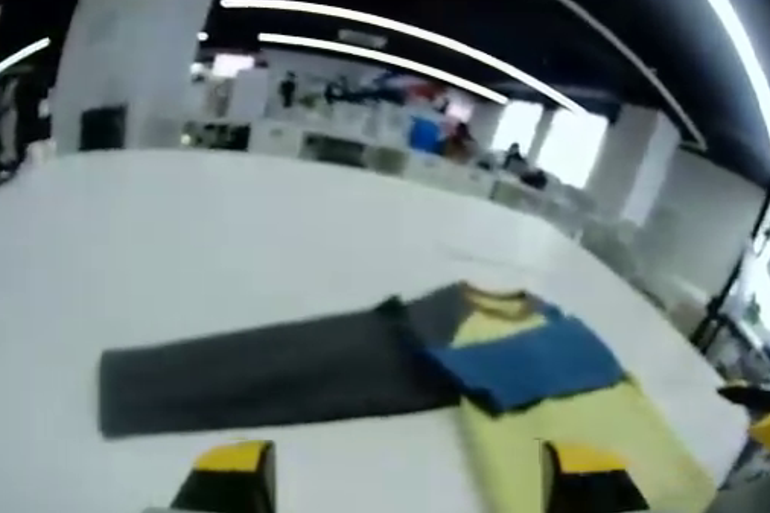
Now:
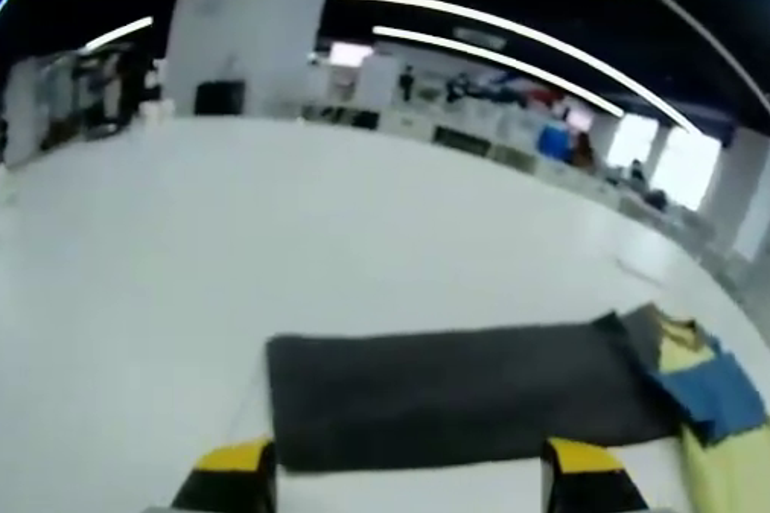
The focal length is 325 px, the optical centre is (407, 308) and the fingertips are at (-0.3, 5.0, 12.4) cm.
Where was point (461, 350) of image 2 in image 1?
[241, 346]
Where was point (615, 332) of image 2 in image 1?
[396, 316]
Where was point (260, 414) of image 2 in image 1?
[92, 417]
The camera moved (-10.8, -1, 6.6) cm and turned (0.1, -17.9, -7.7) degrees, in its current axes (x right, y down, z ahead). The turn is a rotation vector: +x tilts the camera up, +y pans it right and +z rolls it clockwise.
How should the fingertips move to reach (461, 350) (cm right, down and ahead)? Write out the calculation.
In image 1: (241, 346)
Lens distortion: too large to triangulate
Depth by eye ≈ 22.2 cm
Right of the camera = (x - centre x) · depth / focal length = (461 - 407) · 22.2 / 325 = 3.7 cm
Down from the camera = (y - centre y) · depth / focal length = (350 - 308) · 22.2 / 325 = 2.9 cm
From the fingertips = (right, down, depth) - fingertips = (3.7, 2.9, 22.2) - (-0.3, 5.0, 12.4) = (4.0, -2.1, 9.8) cm
If I closed now, would that point be between the fingertips? no
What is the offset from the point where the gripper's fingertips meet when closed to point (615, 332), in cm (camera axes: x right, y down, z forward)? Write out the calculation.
In image 1: (396, 316)
Lens distortion: too large to triangulate
Depth by eye ≈ 27.9 cm
Right of the camera ≈ 21.1 cm
Down from the camera ≈ 2.4 cm
From the fingertips = (right, down, depth) - fingertips = (21.1, 2.4, 27.9) - (-0.3, 5.0, 12.4) = (21.4, -2.6, 15.5) cm
If I closed now, would that point be between the fingertips? no
